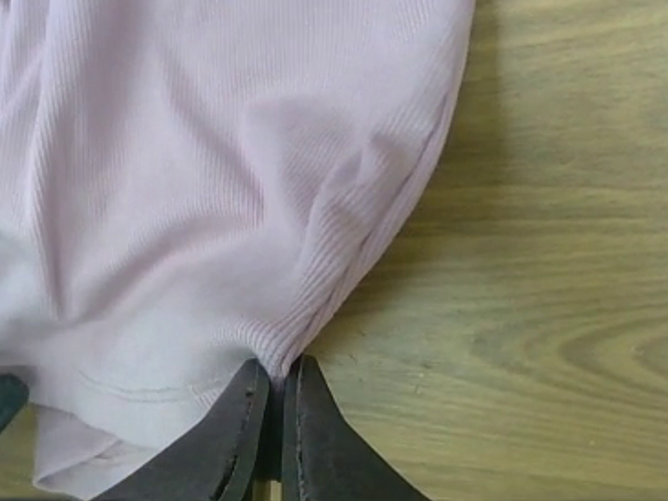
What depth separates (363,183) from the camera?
0.211 m

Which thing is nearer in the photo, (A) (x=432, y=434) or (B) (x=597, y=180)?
(B) (x=597, y=180)

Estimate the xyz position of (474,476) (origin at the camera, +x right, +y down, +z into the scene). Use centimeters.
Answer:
(4.7, 7.6, 24.2)

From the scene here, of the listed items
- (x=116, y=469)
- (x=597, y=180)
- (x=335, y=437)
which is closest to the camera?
(x=335, y=437)

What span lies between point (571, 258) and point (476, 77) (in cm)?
6.1

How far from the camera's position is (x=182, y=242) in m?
0.245

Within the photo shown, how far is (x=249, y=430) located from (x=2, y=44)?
0.214 metres

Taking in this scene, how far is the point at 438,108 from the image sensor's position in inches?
8.30

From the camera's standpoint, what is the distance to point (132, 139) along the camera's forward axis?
24.9 cm

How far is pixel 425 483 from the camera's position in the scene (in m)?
0.249

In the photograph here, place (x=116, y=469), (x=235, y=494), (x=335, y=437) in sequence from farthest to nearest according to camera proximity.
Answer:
(x=116, y=469) > (x=335, y=437) > (x=235, y=494)

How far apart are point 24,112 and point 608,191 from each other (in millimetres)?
194

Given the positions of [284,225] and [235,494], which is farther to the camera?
[284,225]

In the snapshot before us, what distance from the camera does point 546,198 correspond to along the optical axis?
218 millimetres

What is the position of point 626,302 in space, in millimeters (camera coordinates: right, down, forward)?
(86, 16, 216)

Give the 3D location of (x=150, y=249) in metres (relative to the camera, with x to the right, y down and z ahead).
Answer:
(-0.063, 0.000, 0.247)

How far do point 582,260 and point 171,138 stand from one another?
13.8 cm

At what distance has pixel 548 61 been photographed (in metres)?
0.212

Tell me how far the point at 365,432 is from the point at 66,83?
15.8cm

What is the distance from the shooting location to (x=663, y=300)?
8.34 inches

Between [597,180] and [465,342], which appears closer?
[597,180]

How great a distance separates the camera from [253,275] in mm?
232

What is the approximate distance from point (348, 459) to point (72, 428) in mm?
211
